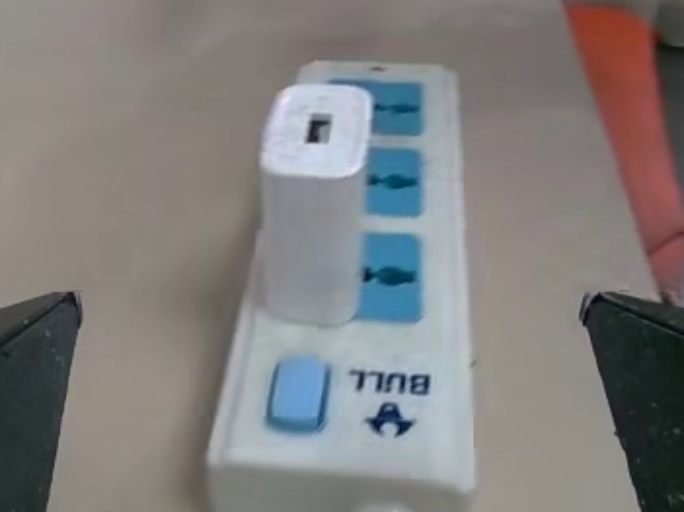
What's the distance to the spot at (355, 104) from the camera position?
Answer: It's 17.6 cm away.
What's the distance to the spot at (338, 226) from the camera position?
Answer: It's 16.8 cm away.
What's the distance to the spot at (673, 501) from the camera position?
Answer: It's 8.5 cm away.
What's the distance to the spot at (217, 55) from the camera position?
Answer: It's 34.0 cm away.
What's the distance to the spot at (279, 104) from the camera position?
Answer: It's 17.6 cm away.
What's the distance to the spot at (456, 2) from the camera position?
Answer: It's 38.1 cm away.
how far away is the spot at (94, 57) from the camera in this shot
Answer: Depth: 33.8 cm.
